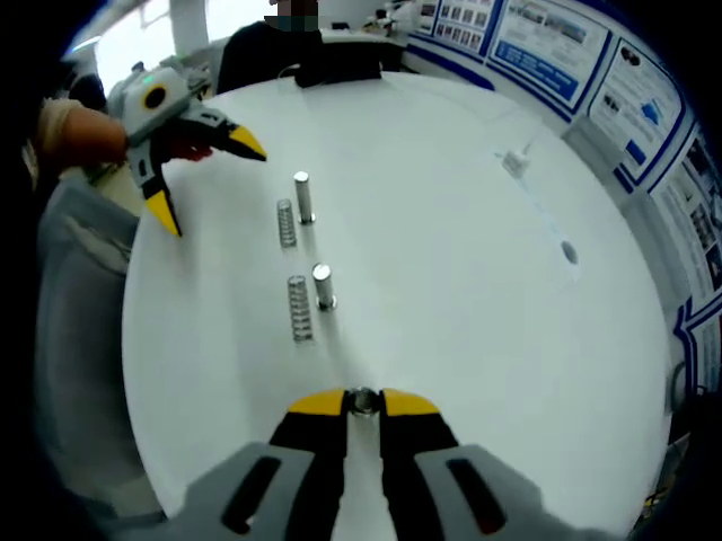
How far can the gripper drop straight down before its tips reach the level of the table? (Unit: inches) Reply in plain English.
I'd estimate 1.8 in.
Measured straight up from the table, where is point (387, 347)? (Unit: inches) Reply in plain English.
It's 0.0 in up.
